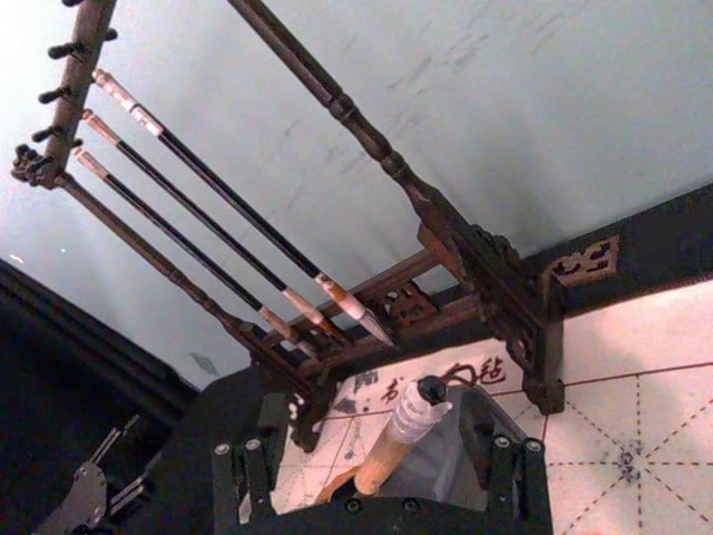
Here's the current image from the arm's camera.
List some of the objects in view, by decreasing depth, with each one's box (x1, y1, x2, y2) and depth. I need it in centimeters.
- calligraphy brush: [92, 69, 394, 346], 31.1 cm
- white calligraphy mat: [273, 282, 713, 535], 20.6 cm
- clear plastic bottle: [354, 376, 452, 496], 13.8 cm

